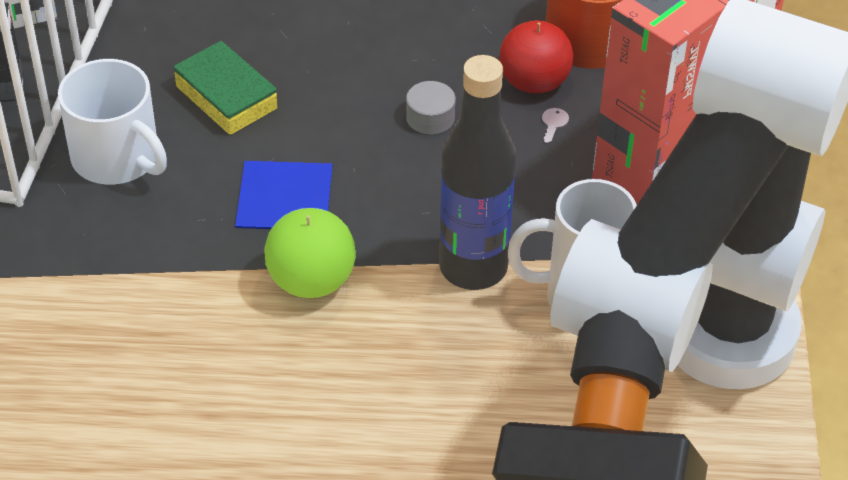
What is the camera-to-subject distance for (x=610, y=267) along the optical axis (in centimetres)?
128.8

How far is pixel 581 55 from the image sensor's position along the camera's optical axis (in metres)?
1.719

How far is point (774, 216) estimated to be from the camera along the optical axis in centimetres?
133.8

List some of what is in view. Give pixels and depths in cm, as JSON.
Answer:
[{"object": "bottle", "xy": [477, 183], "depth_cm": 144.5}, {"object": "cylinder", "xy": [430, 107], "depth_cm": 165.4}]

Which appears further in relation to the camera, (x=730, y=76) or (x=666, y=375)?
(x=666, y=375)

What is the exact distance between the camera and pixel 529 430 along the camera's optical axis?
1.272m

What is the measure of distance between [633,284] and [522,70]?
432 mm

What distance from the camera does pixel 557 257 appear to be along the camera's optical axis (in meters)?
1.481

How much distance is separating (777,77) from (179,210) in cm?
60.5

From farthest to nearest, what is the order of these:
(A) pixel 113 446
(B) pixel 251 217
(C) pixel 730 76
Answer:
(B) pixel 251 217 > (A) pixel 113 446 > (C) pixel 730 76

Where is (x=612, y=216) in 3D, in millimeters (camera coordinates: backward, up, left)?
(-1500, 20, -157)

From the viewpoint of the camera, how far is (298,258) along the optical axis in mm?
1487

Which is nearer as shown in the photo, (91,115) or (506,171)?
(506,171)

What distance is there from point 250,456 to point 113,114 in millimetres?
399

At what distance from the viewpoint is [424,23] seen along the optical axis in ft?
5.806

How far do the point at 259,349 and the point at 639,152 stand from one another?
36.1cm

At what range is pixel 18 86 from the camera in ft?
5.097

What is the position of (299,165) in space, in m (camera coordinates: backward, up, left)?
(-1.636, 0.068, 0.113)
